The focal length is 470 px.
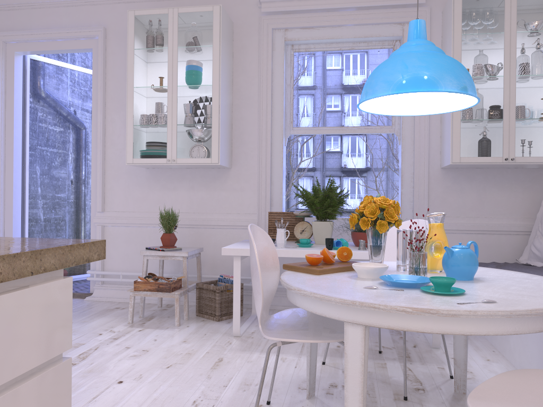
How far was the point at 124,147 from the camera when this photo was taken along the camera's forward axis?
439cm

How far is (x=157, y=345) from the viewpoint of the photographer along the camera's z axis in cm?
304

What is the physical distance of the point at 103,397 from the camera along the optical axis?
7.31 ft

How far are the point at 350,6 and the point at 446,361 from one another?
2.88 meters

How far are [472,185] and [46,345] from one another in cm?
369

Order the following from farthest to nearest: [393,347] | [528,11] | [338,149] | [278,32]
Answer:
[338,149]
[278,32]
[528,11]
[393,347]

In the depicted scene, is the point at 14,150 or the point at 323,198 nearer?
the point at 323,198

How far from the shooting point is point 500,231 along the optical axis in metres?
3.85

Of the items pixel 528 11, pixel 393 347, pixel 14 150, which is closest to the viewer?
pixel 393 347

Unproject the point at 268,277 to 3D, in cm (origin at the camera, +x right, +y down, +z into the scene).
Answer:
(-1, 32, 204)

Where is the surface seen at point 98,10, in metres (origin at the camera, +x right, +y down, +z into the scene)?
(-1.63, -1.82, 4.44)

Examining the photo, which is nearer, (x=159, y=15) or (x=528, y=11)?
(x=528, y=11)

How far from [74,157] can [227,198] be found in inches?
84.7

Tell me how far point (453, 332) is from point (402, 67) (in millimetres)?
1208

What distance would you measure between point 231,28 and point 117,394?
10.4ft

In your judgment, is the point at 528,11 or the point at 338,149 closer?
the point at 528,11

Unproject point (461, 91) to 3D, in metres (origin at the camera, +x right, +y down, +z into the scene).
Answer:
(0.82, -0.49, 2.04)

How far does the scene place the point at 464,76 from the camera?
6.80 ft

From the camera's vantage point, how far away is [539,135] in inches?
136

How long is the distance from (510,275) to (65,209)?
15.1 feet

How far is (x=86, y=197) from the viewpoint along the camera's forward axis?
5.41 metres

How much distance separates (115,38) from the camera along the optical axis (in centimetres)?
441

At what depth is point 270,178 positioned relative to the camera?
4.17 metres
